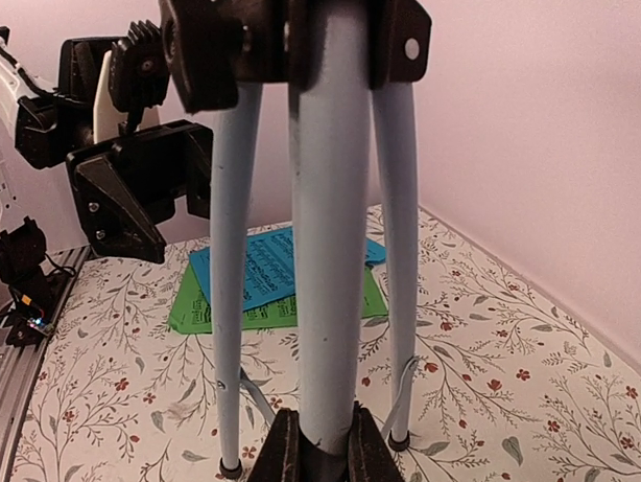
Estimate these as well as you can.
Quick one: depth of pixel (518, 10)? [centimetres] around 40.2 cm
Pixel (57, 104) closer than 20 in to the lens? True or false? true
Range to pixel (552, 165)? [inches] around 17.0 in
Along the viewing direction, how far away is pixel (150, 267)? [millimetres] around 580 mm
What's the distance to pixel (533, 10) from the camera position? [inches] around 14.8 in
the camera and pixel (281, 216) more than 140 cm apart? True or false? false
